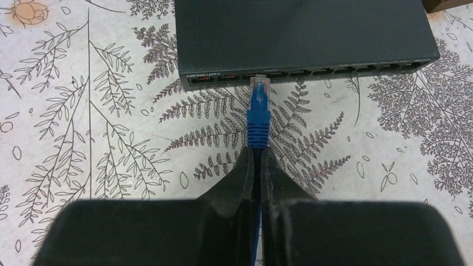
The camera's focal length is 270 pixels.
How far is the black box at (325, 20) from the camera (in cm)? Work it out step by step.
Actual size ≈ 15.3 cm
Endpoints: (177, 29), (425, 14)
Size in the image = √((425 − 177)² + (29 − 14)²) = 248 px
Distance from the camera = focal length × actual size / size in the image = 270 × 15.3 / 248 = 16.7 cm
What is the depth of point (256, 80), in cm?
13.8
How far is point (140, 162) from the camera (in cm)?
14.9
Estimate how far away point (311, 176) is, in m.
0.16
